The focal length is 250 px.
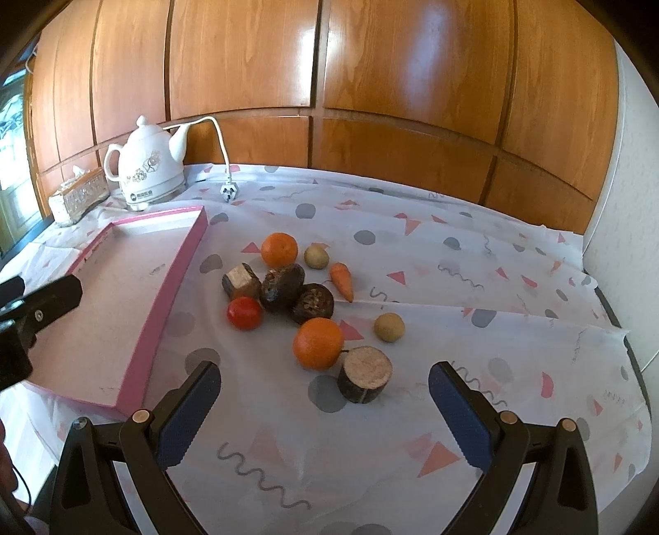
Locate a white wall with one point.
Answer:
(618, 206)

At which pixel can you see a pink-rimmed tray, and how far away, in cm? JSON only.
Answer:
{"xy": [165, 288], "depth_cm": 20.2}

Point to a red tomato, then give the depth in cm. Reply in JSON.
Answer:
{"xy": [244, 313], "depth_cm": 20.1}

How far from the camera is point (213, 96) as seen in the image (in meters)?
0.41

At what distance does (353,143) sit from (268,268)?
34.0 centimetres

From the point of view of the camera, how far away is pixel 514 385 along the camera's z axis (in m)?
0.18

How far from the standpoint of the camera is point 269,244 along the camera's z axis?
10.41 inches

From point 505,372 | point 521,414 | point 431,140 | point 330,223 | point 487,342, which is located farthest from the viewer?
point 431,140

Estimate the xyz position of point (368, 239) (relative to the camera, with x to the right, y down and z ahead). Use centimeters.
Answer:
(6.2, -6.7, 34.7)

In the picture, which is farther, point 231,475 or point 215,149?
point 215,149

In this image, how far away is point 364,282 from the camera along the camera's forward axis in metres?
0.28

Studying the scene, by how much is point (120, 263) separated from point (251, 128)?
38.4 centimetres

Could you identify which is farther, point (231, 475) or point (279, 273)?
point (279, 273)

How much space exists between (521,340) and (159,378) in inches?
14.07

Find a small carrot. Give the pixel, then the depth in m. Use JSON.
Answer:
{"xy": [342, 281], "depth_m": 0.255}

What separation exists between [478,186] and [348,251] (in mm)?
369

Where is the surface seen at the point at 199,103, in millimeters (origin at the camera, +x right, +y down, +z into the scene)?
(-286, -422, 416)

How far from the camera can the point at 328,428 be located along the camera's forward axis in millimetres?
153

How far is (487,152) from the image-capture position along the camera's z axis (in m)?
0.39

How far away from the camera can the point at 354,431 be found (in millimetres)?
152

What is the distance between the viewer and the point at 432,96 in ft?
1.14
